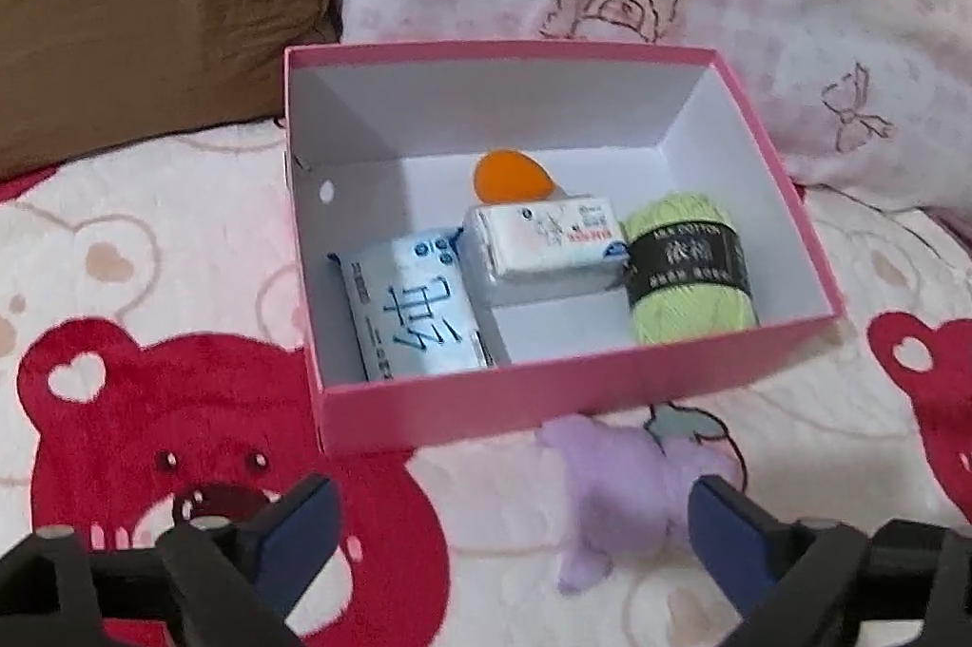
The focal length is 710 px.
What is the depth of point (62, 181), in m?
0.41
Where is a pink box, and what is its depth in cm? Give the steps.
Position in the image: (392, 127)
Edge pixels: (300, 253), (800, 199)
Size in the image = √((800 − 300)² + (253 − 199)²) = 503 px
True size ≈ 30.9 cm
Distance from the camera = focal length × true size ÷ size in the image = 710 × 30.9 ÷ 503 = 43.6 cm
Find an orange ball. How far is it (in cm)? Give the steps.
Position in the image: (502, 174)
Edge pixels: (474, 178), (547, 173)
Size in the image = √((547 − 474)² + (178 − 173)²) = 73 px
True size ≈ 4.7 cm
Distance from the camera = focal length × true size ÷ size in the image = 710 × 4.7 ÷ 73 = 45.7 cm
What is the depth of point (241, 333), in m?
0.40
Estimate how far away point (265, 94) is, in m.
0.44
